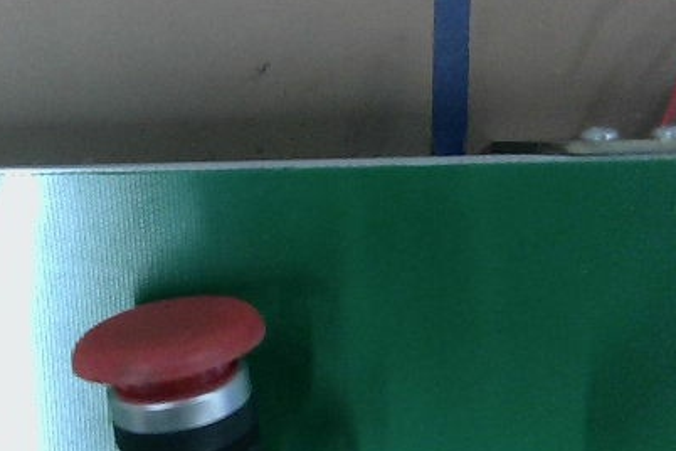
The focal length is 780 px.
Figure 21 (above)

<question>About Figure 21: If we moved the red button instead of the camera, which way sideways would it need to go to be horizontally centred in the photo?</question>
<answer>right</answer>
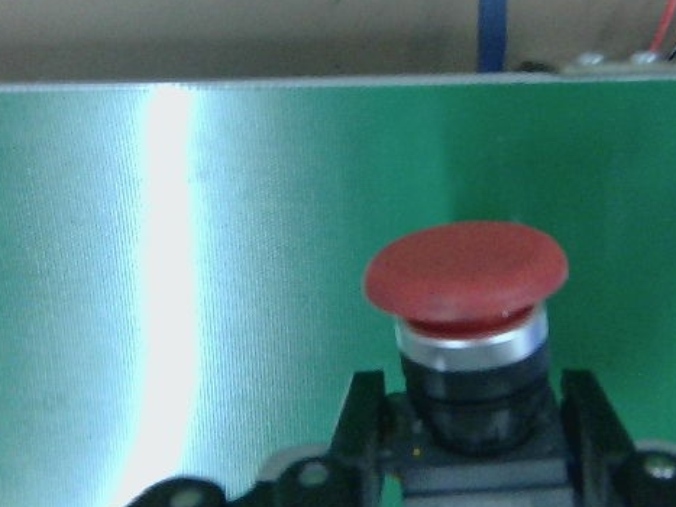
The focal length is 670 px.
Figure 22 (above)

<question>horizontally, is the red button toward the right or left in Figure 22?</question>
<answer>right</answer>
